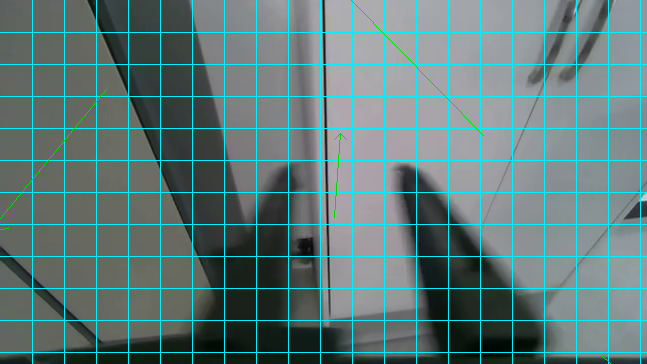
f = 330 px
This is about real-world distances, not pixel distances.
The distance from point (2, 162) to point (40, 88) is 104 millimeters.
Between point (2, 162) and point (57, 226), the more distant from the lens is point (57, 226).
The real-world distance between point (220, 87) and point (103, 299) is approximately 385 millimeters.
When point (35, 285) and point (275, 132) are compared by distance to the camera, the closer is point (35, 285).
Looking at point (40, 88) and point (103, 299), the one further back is point (103, 299).
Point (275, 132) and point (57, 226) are 372 millimeters apart.
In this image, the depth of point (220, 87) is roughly 569 millimeters.
